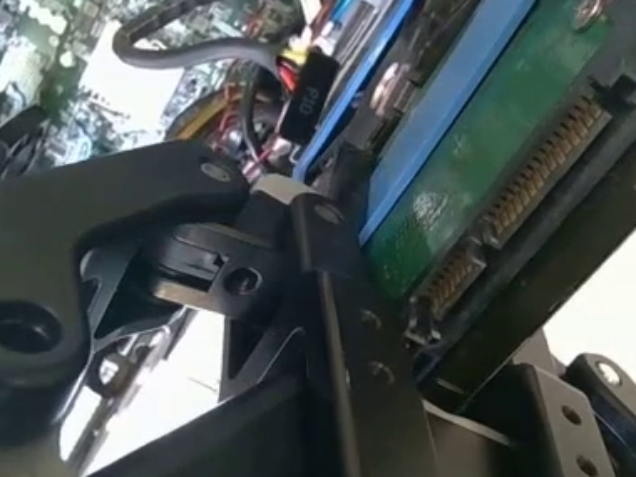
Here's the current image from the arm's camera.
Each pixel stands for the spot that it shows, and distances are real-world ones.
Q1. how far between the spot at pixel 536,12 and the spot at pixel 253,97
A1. 0.199 meters

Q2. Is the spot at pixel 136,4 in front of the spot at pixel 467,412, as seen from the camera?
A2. no

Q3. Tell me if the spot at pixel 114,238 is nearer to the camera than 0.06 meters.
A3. no

